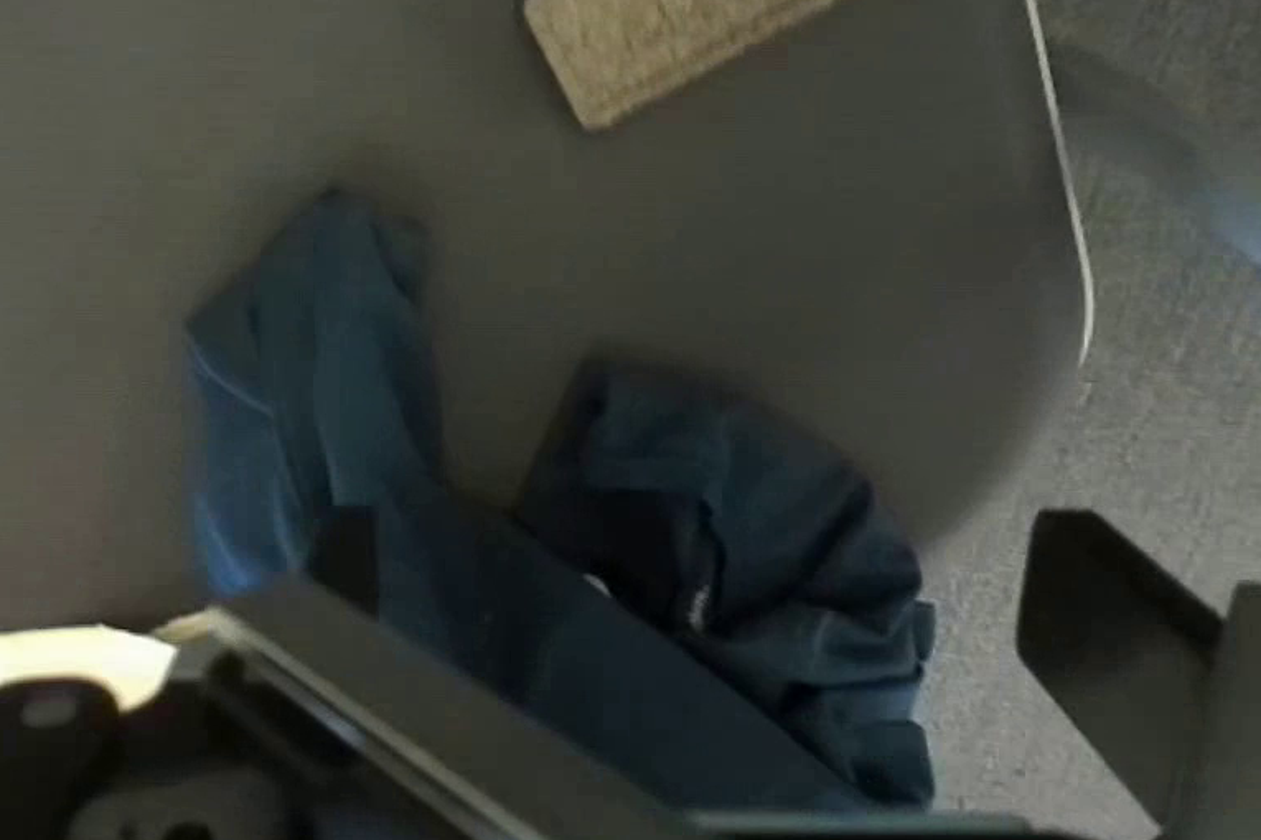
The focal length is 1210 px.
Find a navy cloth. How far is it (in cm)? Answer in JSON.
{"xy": [724, 667], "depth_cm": 43.9}
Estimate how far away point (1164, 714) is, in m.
0.13
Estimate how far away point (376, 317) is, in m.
0.41
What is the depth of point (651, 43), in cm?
36.9
